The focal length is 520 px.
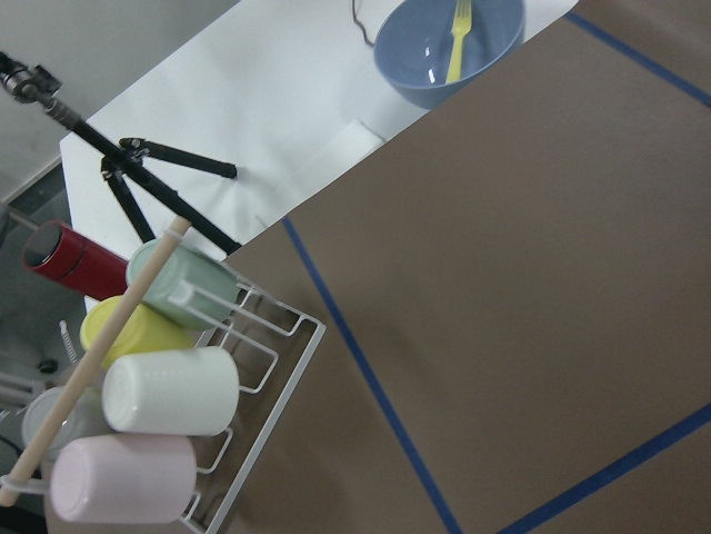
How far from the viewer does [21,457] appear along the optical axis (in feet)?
1.217

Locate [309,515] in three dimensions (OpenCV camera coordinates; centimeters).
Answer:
(-4.1, 21.4, 45.0)

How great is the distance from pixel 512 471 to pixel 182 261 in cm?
31.0

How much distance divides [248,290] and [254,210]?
23.6 cm

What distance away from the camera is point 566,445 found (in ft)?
1.289

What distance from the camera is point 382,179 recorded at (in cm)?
57.3

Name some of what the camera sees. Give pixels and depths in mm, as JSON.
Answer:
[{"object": "cup rack", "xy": [272, 419], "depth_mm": 497}]

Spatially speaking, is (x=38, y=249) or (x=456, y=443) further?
(x=38, y=249)

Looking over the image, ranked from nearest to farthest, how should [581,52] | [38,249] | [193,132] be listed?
[581,52] < [38,249] < [193,132]

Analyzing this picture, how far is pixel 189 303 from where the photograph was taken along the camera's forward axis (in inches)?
16.86

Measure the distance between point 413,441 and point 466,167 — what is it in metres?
0.277

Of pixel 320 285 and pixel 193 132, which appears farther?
pixel 193 132

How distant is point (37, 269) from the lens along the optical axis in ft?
2.105

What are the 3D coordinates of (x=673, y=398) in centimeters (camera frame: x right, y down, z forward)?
(23.3, 9.4, 37.7)

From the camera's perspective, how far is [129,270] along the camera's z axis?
0.446 m

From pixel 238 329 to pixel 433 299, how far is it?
0.217 m

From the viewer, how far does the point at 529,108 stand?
536 mm

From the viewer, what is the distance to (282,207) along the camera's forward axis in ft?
2.497
